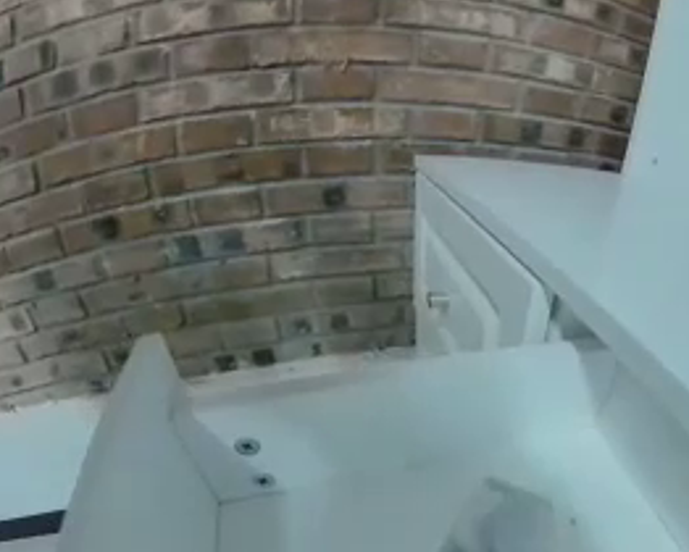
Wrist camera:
<question>The open drawer at (148, 503) — depth? No need to be exact.</question>
<answer>167 millimeters</answer>
<question>I need the depth offset of the point at (211, 285) relative to the point at (508, 390), please. No need to be exact.</question>
<answer>553 millimeters</answer>
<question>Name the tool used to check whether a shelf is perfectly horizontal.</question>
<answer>A spirit level</answer>
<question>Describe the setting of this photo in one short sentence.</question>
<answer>White furniture stands indoors or out against a wall of weathered brick.</answer>
<question>How far off is the point at (658, 69) from whoever took this picture? No need to be exact.</question>
<answer>518 millimeters</answer>
<question>Of the point at (635, 93) and the point at (445, 193), which one is farther from the camera?</question>
<answer>the point at (635, 93)</answer>
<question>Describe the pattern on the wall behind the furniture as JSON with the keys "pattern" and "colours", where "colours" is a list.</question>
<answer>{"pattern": "rows of bricks with mortar lines and dark blotches", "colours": ["brown", "tan", "grey"]}</answer>
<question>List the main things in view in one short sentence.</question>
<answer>In view are a brick wall, an open white drawer, a white cabinet with a small metallic knob, and a blurry pale object at the bottom.</answer>
